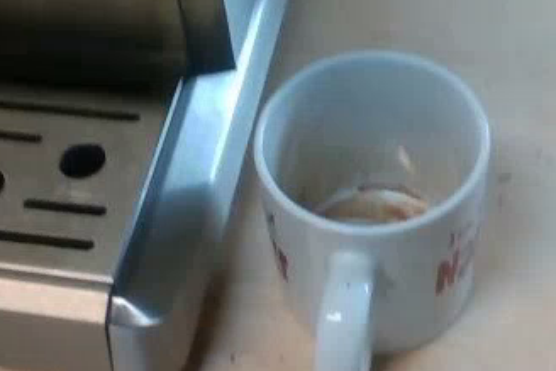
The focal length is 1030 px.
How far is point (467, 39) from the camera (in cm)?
51.1
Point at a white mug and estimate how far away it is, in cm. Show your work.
Position in the image: (373, 131)
Edges: (351, 54), (416, 346)
Apparent size = √((416 - 351)² + (346 - 54)²) = 299 px
Physical size ≈ 11.8 cm
Distance from the camera = focal length × physical size / apparent size = 1030 × 11.8 / 299 = 40.6 cm
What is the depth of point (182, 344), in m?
0.397
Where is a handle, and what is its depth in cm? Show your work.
Position in the image: (343, 332)
Edges: (316, 336), (370, 338)
Apparent size = √((370 - 316)² + (338 - 336)²) = 54 px
Physical size ≈ 1.8 cm
Distance from the camera = focal length × physical size / apparent size = 1030 × 1.8 / 54 = 34.3 cm
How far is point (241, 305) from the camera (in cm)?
43.6
